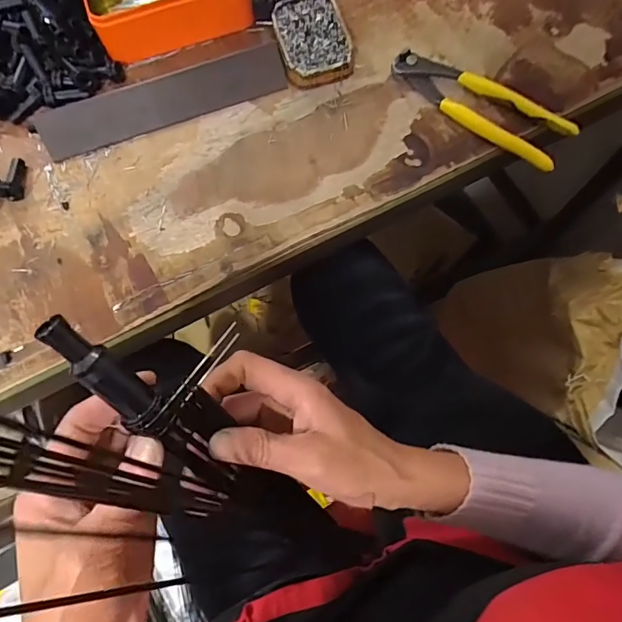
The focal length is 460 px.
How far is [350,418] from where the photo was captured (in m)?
0.27

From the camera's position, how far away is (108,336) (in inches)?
14.06

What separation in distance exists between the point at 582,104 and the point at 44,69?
47.9 centimetres

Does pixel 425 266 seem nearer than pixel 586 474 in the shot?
No

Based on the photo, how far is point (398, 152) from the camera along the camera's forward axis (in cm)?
39.3

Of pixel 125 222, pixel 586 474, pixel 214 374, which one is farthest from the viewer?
pixel 125 222

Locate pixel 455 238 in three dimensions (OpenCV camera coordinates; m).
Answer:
(0.336, -0.169, 1.065)

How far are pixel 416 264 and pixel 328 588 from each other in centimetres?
84.1

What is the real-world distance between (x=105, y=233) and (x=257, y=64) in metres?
0.20

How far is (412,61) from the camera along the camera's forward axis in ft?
1.32

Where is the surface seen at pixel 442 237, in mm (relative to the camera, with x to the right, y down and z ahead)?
(308, -171, 1067)

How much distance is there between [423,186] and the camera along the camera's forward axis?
1.263ft

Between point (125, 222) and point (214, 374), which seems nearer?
point (214, 374)

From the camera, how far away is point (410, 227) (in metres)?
1.09

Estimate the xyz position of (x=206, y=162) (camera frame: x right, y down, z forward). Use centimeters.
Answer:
(-9.2, -13.0, 40.0)

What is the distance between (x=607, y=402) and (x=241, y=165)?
0.39 metres

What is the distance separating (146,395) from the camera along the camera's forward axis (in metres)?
0.22

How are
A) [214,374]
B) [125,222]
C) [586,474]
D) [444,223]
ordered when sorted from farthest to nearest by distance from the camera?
[444,223] → [125,222] → [586,474] → [214,374]

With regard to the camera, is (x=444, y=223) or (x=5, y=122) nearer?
(x=5, y=122)

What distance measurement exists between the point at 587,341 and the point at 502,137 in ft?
0.76

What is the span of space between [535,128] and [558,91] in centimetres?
4.7

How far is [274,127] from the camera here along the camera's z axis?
40.7 cm

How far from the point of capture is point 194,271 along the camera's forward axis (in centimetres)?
37.2
